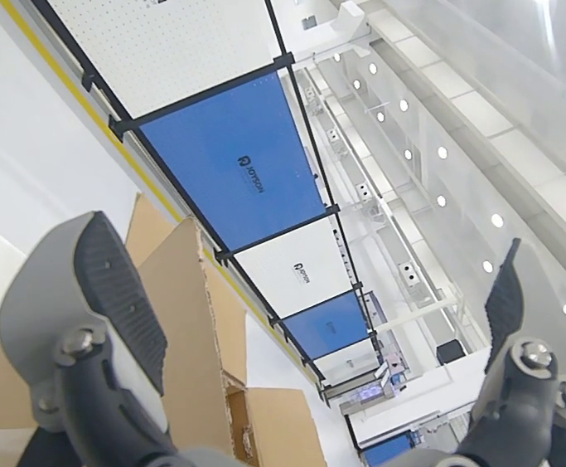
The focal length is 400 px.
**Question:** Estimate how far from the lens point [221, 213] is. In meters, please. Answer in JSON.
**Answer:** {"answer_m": 3.19}

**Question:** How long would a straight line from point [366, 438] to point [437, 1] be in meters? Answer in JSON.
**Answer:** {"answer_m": 7.09}

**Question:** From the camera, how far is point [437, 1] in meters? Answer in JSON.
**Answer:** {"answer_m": 6.24}

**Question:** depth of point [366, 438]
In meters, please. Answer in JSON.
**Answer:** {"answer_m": 5.87}

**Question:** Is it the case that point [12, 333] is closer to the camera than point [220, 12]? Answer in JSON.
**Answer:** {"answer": true}

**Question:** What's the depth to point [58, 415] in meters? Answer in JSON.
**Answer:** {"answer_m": 0.08}

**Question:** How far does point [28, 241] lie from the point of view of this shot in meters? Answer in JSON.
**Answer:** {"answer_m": 1.41}

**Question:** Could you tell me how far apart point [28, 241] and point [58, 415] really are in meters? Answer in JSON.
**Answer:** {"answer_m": 1.56}

